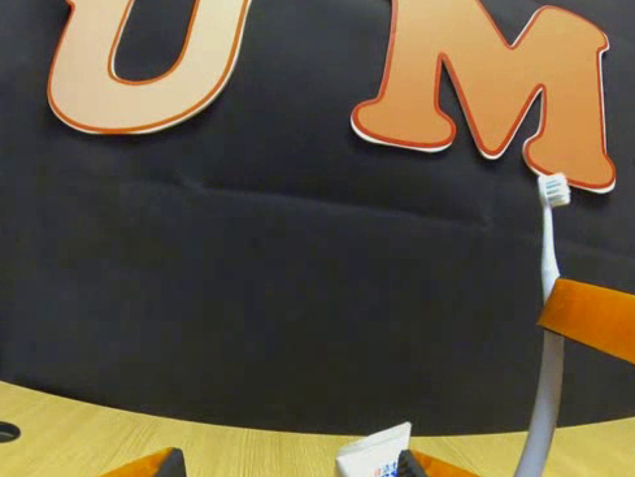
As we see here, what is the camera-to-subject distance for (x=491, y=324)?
0.502m

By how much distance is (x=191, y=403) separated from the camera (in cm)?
49.1

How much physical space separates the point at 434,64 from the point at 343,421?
0.536 metres

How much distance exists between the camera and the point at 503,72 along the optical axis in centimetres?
47.1

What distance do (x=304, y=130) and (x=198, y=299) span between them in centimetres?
26.2

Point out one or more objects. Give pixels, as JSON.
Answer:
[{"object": "white toothbrush", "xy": [548, 373]}]

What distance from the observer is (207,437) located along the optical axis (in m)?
0.461

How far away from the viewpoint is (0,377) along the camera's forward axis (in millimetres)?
458

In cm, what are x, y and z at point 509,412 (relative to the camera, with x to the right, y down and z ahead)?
(29.2, 28.3, 51.9)

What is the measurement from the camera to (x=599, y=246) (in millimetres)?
515

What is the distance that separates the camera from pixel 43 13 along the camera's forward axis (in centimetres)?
44.6

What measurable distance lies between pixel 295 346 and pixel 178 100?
1.216 ft

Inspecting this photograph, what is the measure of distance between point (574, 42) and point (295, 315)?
614mm

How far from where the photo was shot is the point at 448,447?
0.484m

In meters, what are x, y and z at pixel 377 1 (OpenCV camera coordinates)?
(0.086, -0.365, 0.474)
